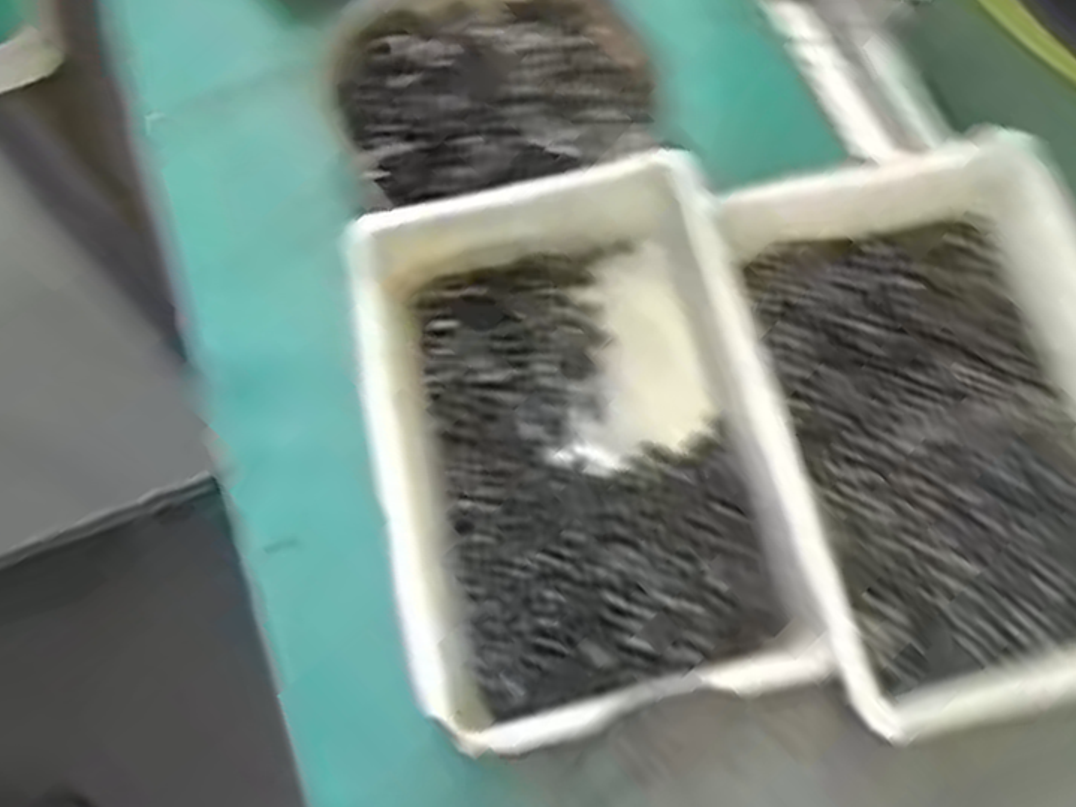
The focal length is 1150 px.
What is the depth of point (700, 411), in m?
0.412
